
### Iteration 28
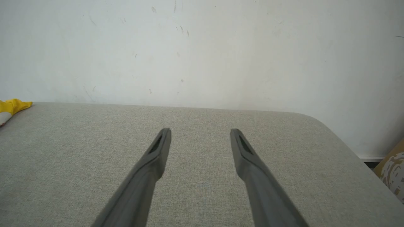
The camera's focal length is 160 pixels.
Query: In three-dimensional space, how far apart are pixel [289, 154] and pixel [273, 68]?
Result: As the crow flies, pixel [289, 154] to pixel [273, 68] is 31.0 cm.
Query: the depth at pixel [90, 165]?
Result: The estimated depth of pixel [90, 165] from the camera is 26.2 cm.

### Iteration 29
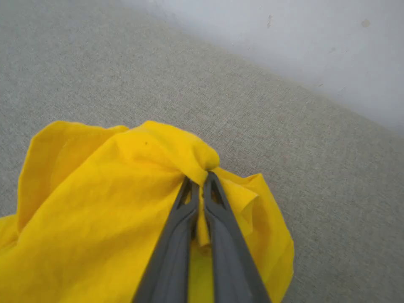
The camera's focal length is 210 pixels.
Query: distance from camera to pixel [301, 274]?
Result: The depth at pixel [301, 274] is 15.4 cm.

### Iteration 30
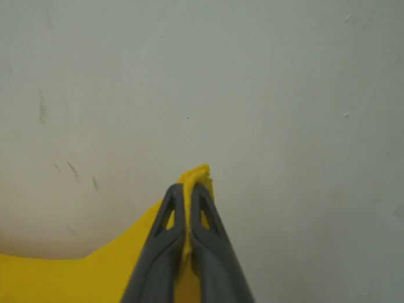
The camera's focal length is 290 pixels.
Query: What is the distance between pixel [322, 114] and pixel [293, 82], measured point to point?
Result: A straight line from pixel [322, 114] to pixel [293, 82] would be 3.1 cm long.
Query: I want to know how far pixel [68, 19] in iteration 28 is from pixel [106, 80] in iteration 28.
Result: The straight-line distance between pixel [68, 19] in iteration 28 and pixel [106, 80] in iteration 28 is 21.7 cm.
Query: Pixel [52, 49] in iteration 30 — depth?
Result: The z-distance from the camera to pixel [52, 49] in iteration 30 is 19.2 cm.

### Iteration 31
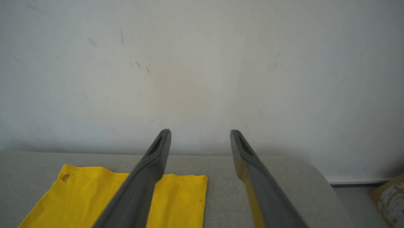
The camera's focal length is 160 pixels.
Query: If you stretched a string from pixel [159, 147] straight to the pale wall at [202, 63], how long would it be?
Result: The actual distance between pixel [159, 147] and the pale wall at [202, 63] is close to 26.2 cm.
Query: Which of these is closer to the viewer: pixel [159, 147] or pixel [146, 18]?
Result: Comparing pixel [159, 147] and pixel [146, 18], the smaller distance from the camera belongs to pixel [159, 147].
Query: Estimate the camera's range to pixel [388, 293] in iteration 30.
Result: Along the camera's viewing axis, pixel [388, 293] in iteration 30 is 27.5 cm out.
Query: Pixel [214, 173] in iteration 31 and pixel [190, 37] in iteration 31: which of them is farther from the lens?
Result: In terms of distance to the camera, between pixel [214, 173] in iteration 31 and pixel [190, 37] in iteration 31 the larger belongs to pixel [214, 173] in iteration 31.
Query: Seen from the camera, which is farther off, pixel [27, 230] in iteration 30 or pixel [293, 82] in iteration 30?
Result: Of the pair pixel [27, 230] in iteration 30 and pixel [293, 82] in iteration 30, the one farther out is pixel [27, 230] in iteration 30.
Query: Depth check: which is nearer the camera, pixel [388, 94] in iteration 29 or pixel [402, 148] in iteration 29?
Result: Depth-wise, of pixel [388, 94] in iteration 29 and pixel [402, 148] in iteration 29, the nearer is pixel [402, 148] in iteration 29.
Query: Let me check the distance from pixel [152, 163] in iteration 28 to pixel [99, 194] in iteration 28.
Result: As the crow flies, pixel [152, 163] in iteration 28 to pixel [99, 194] in iteration 28 is 20.9 cm.
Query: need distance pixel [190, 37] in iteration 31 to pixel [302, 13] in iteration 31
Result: Pixel [302, 13] in iteration 31 lies at a distance from pixel [190, 37] in iteration 31 of about 19.6 cm.
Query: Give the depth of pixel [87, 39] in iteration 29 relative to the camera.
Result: Judging by eye, pixel [87, 39] in iteration 29 is 27.8 cm from the camera.
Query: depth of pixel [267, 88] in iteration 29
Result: The distance between the lens and pixel [267, 88] in iteration 29 is 25.5 cm.
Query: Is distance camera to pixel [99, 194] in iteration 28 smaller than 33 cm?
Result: yes
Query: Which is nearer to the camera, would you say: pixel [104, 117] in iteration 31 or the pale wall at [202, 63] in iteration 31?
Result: Looking at pixel [104, 117] in iteration 31 and the pale wall at [202, 63] in iteration 31, what sits nearer the lens is the pale wall at [202, 63] in iteration 31.
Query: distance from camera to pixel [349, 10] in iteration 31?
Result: The range from the camera to pixel [349, 10] in iteration 31 is 24.7 cm.
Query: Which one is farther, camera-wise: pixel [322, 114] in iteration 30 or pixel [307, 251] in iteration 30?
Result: Of pixel [322, 114] in iteration 30 and pixel [307, 251] in iteration 30, the camera is farther from pixel [307, 251] in iteration 30.
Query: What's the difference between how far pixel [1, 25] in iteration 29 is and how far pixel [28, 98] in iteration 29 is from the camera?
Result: Along the optical axis, pixel [1, 25] in iteration 29 is offset behind pixel [28, 98] in iteration 29 by 7.7 cm.
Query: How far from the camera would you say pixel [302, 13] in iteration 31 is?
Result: The distance from the camera to pixel [302, 13] in iteration 31 is 25.7 cm.
